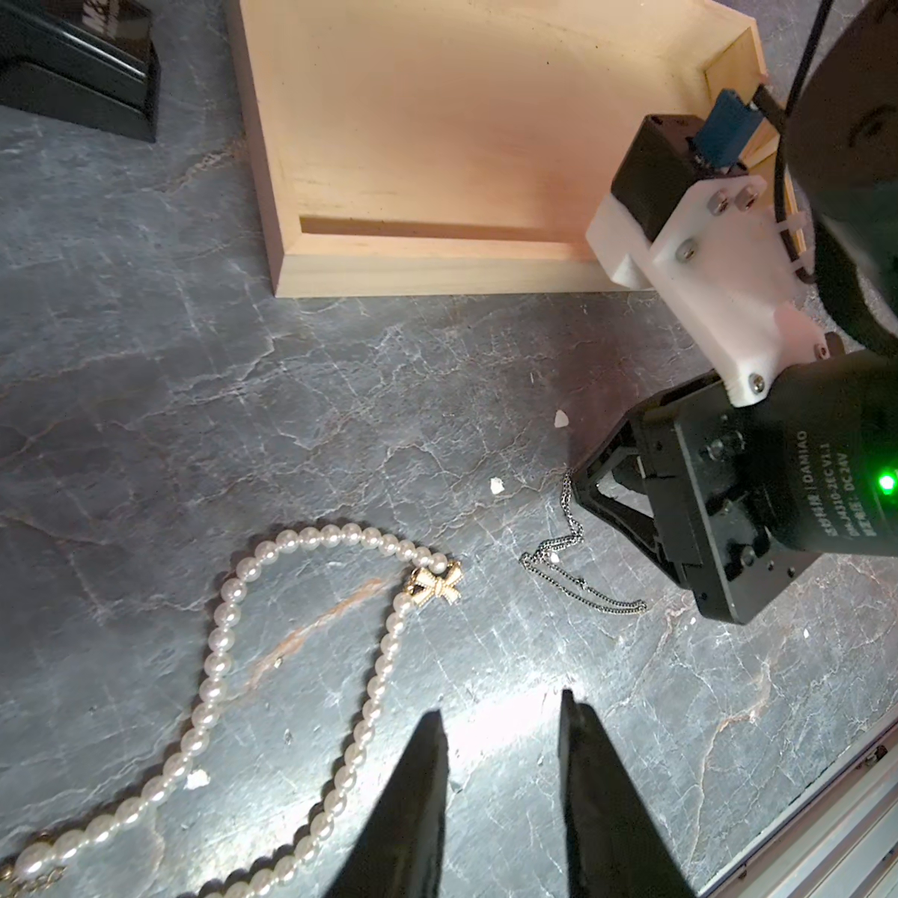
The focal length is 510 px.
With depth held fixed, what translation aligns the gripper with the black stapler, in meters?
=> Left 0.134 m, up 0.117 m.
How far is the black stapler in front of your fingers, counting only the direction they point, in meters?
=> About 0.119 m.
